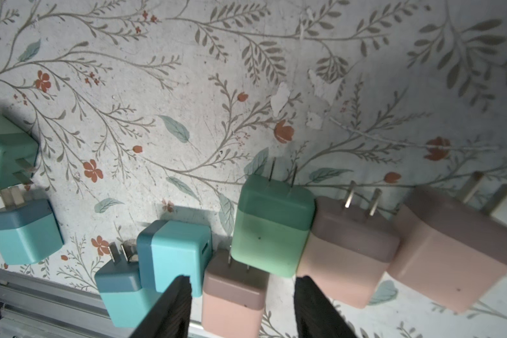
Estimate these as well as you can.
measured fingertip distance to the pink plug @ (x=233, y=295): 4.8 cm
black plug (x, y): not in view
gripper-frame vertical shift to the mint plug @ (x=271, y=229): up by 0.3 cm
